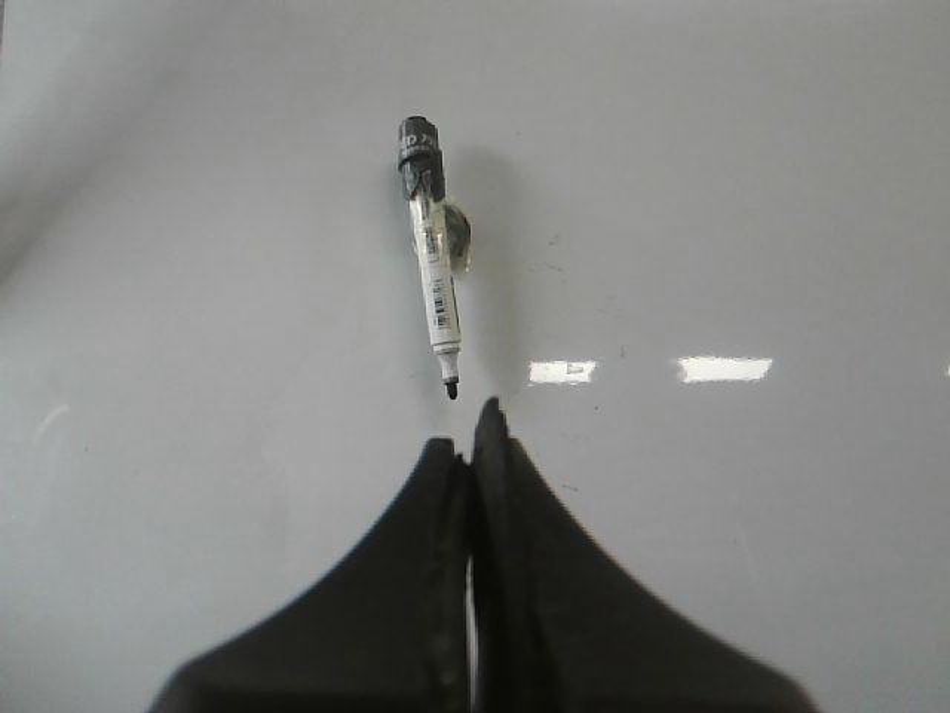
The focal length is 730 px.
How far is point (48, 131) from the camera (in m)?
0.381
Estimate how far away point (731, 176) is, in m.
0.375
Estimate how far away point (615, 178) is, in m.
0.376
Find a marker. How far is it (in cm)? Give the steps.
Position in the image: (417, 193)
Endpoints: (415, 116), (444, 383)
Span in the image = √((444 - 415)² + (383 - 116)²) = 269 px
Physical span ≈ 12.1 cm
Depth = focal length × physical span / span in the image = 730 × 12.1 / 269 = 32.8 cm
